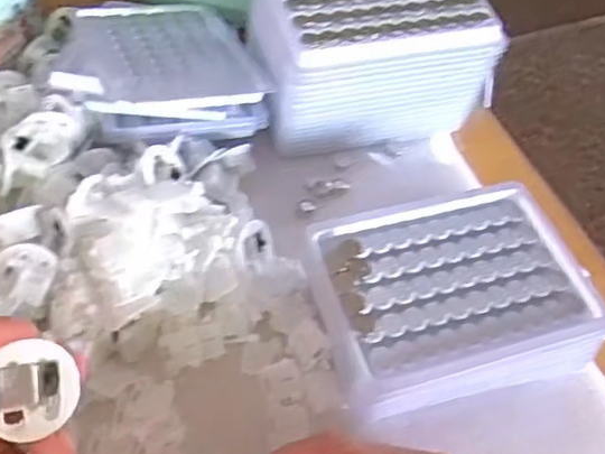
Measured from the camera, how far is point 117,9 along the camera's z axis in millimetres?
475

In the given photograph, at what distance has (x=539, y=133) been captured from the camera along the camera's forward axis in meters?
1.674

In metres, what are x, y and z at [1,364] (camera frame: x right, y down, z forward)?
(-0.100, 0.046, 0.229)

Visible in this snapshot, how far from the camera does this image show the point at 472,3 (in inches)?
15.79

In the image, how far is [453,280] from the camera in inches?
13.80

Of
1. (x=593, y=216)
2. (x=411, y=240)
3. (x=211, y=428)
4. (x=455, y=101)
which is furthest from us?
(x=593, y=216)

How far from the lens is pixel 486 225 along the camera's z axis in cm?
37.3

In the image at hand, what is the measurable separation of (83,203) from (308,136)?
0.142 m

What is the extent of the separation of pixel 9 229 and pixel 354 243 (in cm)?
17.4

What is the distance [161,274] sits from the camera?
1.112 ft

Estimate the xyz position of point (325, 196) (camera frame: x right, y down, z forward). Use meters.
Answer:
(0.014, -0.019, 0.424)

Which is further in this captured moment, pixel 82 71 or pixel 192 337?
pixel 82 71

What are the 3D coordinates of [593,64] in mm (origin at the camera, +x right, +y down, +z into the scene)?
(749, -419, 1765)

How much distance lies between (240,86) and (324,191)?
0.267 ft

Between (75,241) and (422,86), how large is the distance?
0.222m

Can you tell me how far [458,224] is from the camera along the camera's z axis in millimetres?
370

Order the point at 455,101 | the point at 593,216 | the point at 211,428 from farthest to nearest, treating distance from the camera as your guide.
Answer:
the point at 593,216 → the point at 455,101 → the point at 211,428

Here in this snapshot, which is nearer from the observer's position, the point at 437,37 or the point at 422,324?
the point at 422,324

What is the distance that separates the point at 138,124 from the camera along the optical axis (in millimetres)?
415

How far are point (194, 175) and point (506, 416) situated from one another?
0.694ft

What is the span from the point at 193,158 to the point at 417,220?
133mm

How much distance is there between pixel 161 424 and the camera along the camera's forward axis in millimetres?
327
